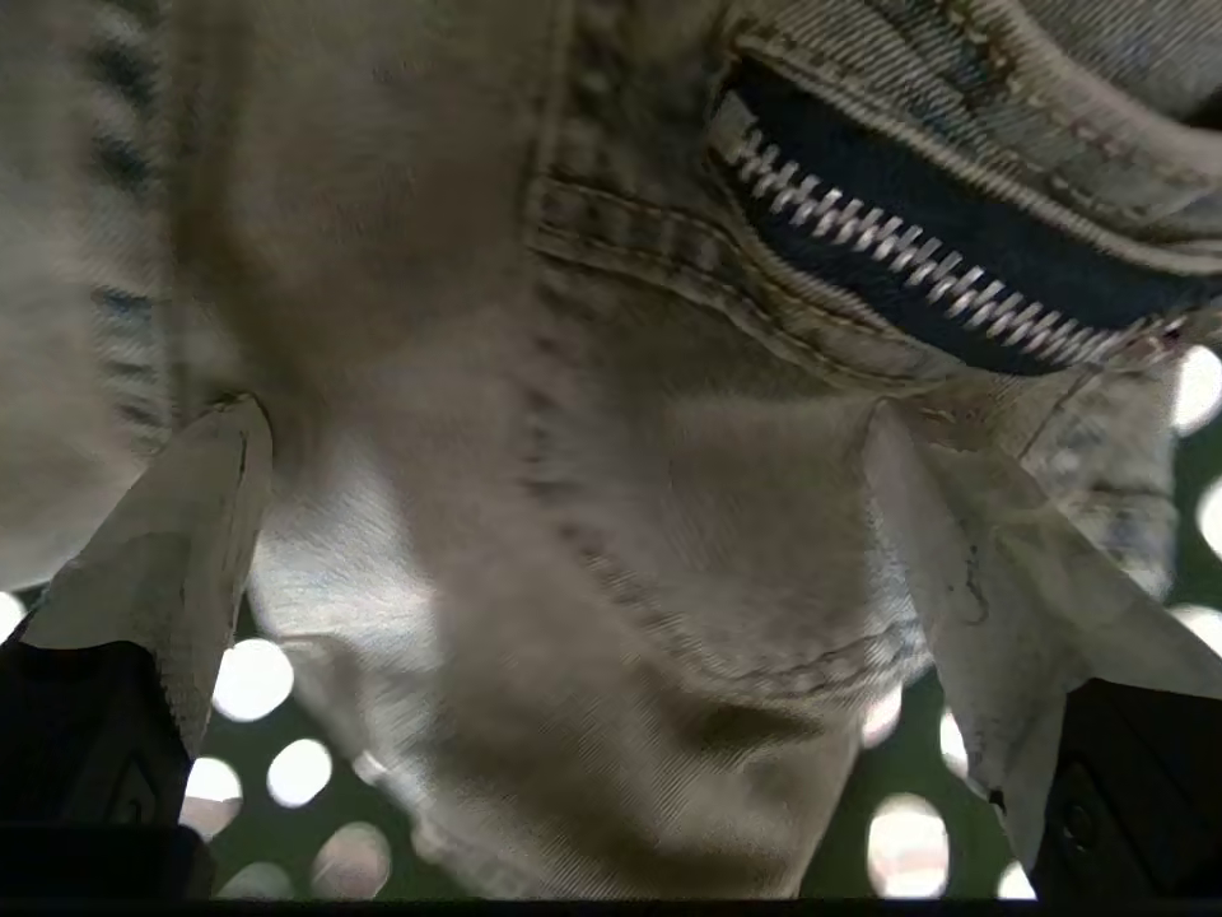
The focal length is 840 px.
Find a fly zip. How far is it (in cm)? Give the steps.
Pixel: (964, 271)
Edge pixels: (708, 141), (1143, 343)
Apparent size = √((1143 - 708)² + (343 - 141)²) = 480 px
Actual size ≈ 6.8 cm
Depth = focal length × actual size / apparent size = 840 × 6.8 / 480 = 11.9 cm
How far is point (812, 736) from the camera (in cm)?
14.4
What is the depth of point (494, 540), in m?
0.137
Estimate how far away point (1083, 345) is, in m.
0.121
